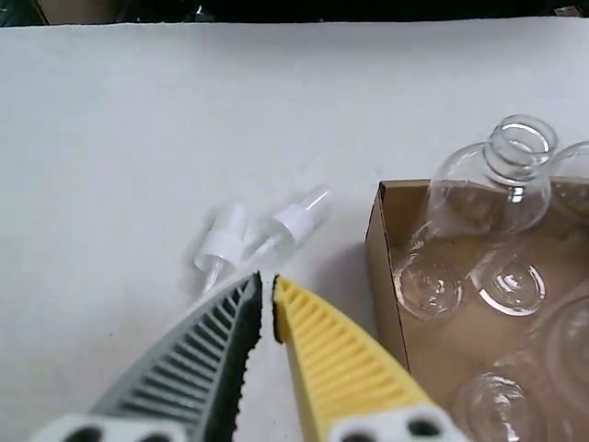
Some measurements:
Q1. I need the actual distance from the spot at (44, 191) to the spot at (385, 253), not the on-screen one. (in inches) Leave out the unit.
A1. 8.7

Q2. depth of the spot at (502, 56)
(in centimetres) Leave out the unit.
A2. 38.0

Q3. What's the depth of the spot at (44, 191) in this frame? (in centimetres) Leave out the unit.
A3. 27.1

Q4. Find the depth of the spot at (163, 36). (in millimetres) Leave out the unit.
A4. 382

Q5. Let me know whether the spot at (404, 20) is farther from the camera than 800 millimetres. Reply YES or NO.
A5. NO.

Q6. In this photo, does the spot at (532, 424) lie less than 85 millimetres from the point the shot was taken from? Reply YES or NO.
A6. NO.

